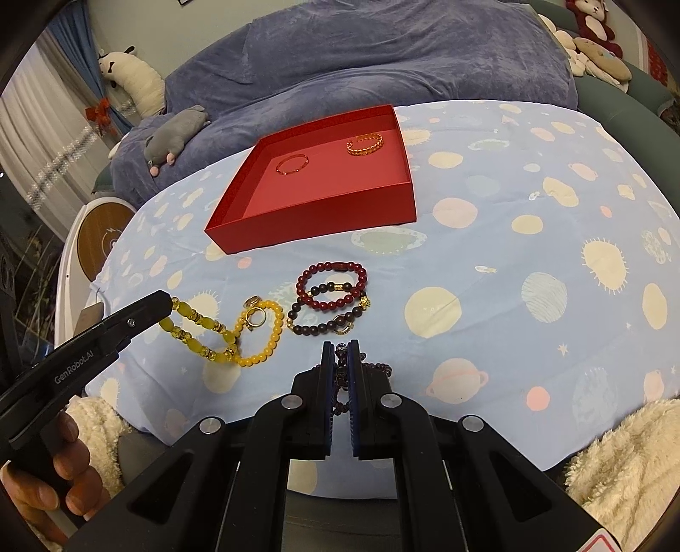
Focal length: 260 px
Q: Which lies at a shorter distance from the camera: the spot at pixel column 432, row 192 or the spot at pixel column 522, row 300?
A: the spot at pixel column 522, row 300
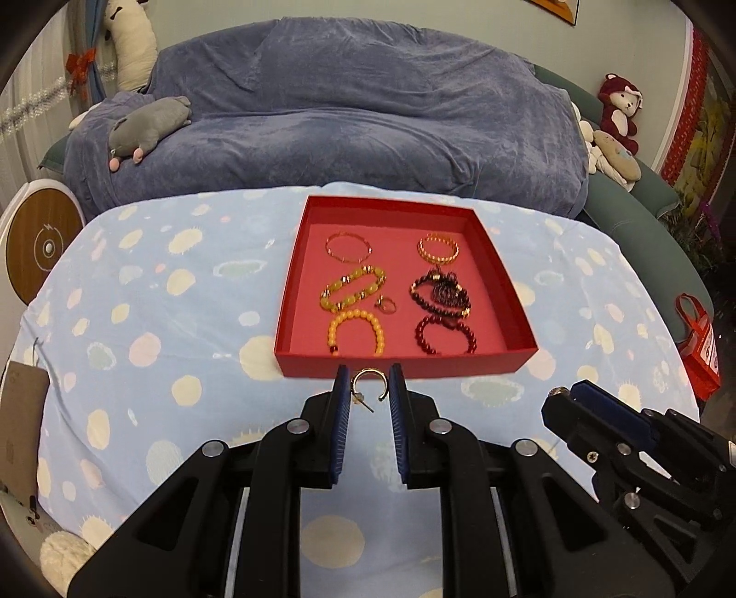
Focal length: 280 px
Q: Which lies at a shorter distance from the camera: the spot at pixel column 133, row 287 or the spot at pixel column 280, row 84?
A: the spot at pixel column 133, row 287
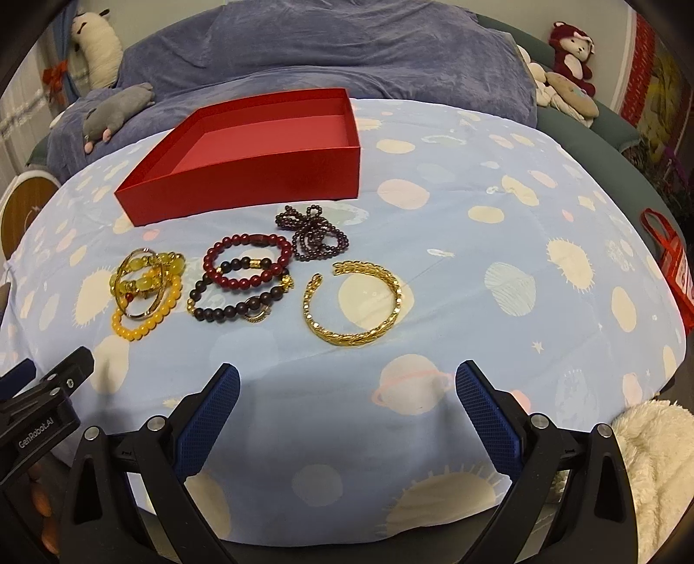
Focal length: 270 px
Q: Which lies at a shorter distance from the camera: the spot at pixel column 370, row 481 or the spot at pixel column 525, row 318?
A: the spot at pixel column 370, row 481
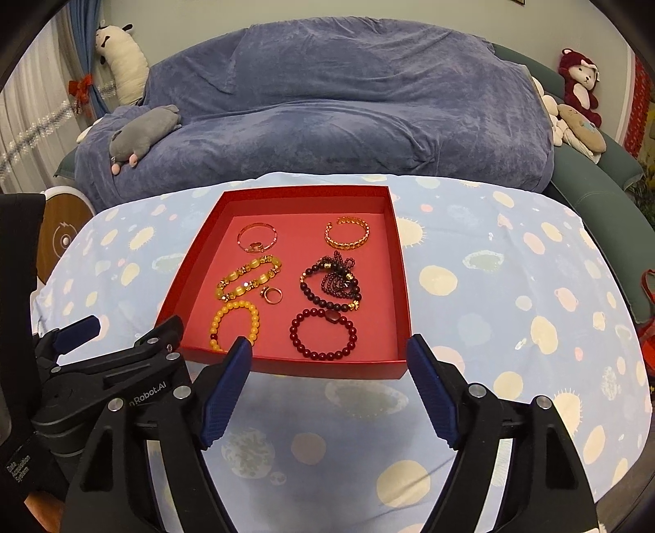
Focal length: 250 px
Q: Which lies at a shorter distance from the camera: the spot at pixel column 172, row 110 or the spot at pixel column 341, row 412?
A: the spot at pixel column 341, row 412
